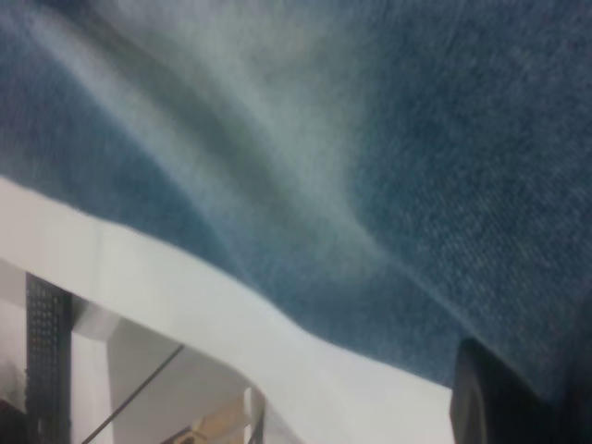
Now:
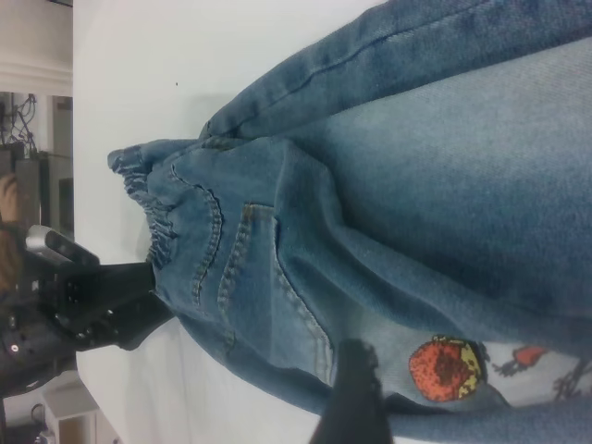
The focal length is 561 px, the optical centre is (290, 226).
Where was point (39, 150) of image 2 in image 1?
out of view
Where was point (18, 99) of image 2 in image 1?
out of view
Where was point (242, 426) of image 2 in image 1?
out of view
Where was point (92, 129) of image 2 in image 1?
out of view
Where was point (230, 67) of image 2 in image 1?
out of view
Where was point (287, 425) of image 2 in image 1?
out of view
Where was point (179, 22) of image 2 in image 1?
out of view
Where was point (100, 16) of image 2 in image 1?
out of view
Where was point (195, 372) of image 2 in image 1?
out of view
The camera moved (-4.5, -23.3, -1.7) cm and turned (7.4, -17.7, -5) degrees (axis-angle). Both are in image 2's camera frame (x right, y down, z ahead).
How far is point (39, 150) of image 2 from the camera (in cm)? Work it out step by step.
Same point in image 1: out of view, so can't triangulate
Depth by eye ~ 158.2 cm
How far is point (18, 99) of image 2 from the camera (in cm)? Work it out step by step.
Same point in image 1: out of view, so can't triangulate
Depth by eye ~ 173.1 cm
